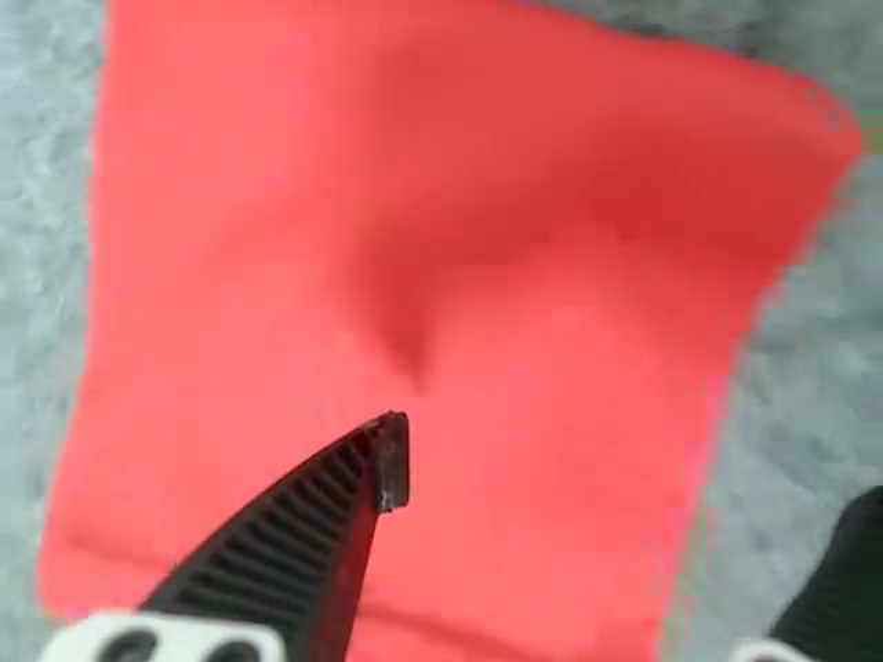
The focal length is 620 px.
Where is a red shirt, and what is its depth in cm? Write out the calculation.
Position in the image: (455, 248)
Opposite edges: (91, 289), (732, 367)
Span in the image = sqrt((732 - 91)**2 + (367 - 289)**2) = 646 px
True span ~ 16.8 cm
Depth = focal length * true span / span in the image = 620 * 16.8 / 646 = 16.1 cm
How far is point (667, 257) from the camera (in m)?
0.147
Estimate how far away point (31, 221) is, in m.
0.165
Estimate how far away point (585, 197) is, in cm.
14.5
